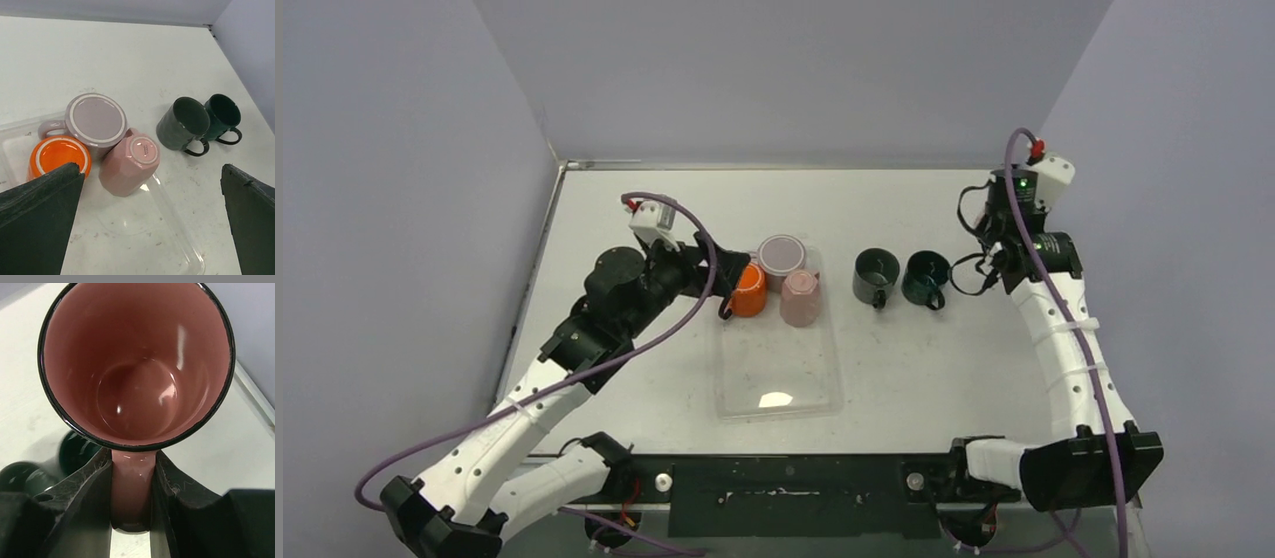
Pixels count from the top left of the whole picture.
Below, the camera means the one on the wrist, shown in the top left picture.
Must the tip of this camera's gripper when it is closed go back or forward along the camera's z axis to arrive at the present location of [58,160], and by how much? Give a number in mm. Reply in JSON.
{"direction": "forward", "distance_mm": 208}

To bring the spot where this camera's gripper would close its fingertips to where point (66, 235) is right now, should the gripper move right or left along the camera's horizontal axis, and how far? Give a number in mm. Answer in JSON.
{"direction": "left", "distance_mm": 44}

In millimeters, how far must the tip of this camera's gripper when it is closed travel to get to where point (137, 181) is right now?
253

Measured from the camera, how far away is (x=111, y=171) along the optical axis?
404 millimetres

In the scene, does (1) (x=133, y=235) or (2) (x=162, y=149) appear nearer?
(1) (x=133, y=235)

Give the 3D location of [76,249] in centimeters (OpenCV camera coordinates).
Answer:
(-9.3, 17.4, 38.9)

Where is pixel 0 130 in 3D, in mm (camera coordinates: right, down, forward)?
(-227, -12, 430)

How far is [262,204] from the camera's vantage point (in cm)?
8.5

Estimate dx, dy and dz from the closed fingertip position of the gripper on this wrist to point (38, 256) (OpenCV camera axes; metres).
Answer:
(-0.047, 0.028, -0.049)

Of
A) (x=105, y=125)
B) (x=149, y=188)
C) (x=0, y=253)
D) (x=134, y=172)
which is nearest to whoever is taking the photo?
(x=0, y=253)

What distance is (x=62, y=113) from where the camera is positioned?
0.491m

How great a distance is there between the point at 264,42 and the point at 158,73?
38.8 cm

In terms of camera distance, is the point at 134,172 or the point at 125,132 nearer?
the point at 134,172

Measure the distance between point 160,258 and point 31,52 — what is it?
476 millimetres

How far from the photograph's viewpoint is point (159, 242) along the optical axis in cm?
44.1

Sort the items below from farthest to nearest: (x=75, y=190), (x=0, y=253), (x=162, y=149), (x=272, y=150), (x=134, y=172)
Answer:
(x=272, y=150), (x=162, y=149), (x=134, y=172), (x=75, y=190), (x=0, y=253)

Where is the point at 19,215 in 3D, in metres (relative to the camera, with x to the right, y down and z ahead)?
(-0.040, 0.027, 0.087)

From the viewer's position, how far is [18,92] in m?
0.475

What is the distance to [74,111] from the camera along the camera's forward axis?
0.402 metres

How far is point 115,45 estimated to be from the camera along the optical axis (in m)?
0.634

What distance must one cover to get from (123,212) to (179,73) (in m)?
0.418

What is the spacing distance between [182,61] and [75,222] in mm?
523

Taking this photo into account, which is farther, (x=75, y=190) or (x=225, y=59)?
(x=225, y=59)

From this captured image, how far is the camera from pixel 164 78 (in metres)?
0.649

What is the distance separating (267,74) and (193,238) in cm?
58.6

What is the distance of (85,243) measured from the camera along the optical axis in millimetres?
397

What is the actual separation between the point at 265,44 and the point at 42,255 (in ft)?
2.816
